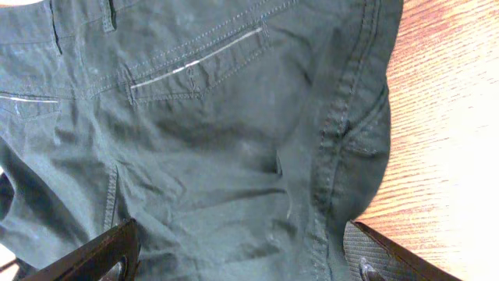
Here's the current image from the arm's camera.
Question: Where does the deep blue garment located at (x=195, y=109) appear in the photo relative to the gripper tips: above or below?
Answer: Above

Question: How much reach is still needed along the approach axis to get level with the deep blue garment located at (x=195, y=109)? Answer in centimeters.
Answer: 13.0 centimeters

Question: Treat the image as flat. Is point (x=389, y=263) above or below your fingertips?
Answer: Below

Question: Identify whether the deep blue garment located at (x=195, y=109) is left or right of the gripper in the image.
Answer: Left

